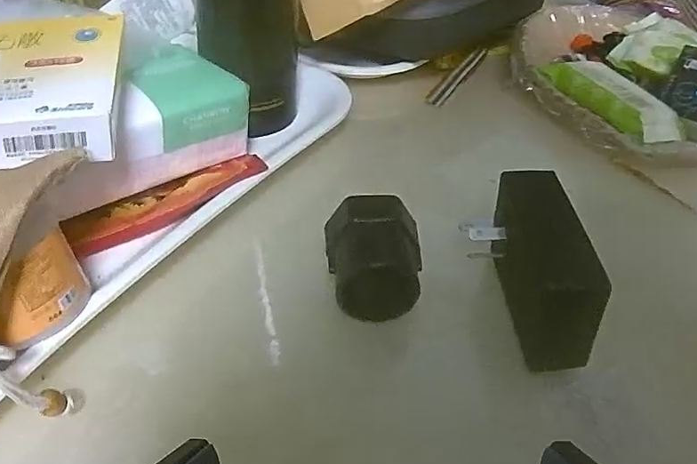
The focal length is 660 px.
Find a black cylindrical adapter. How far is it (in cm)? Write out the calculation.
Location: (375, 269)
Edges: (364, 195), (384, 322)
Size in the image = sqrt((384 - 364)^2 + (322 - 195)^2) = 129 px
Real size ≈ 6.0 cm
Depth = focal length * real size / size in the image = 660 * 6.0 / 129 = 30.7 cm
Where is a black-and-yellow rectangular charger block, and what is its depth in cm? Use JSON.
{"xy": [551, 269], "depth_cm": 26.4}
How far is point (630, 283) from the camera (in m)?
0.343
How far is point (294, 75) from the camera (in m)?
0.408
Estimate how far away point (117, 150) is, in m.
0.315
